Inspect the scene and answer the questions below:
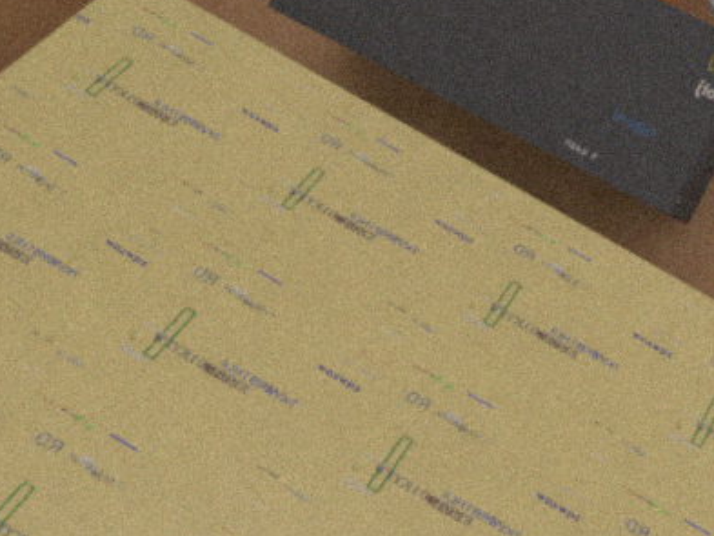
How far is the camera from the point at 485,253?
0.466 metres

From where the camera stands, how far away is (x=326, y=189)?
47.0cm

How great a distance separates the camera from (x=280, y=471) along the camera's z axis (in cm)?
40.1

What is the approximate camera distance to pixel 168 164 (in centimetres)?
46.4

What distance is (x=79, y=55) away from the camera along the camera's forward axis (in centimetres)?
48.6

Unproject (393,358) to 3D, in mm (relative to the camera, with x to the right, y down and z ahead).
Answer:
(11, 26, 432)

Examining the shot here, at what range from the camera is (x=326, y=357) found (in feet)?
1.405

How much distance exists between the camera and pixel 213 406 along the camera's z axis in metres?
0.410

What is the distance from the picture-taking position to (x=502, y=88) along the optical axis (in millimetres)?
516

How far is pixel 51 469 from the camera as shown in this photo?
1.274 ft
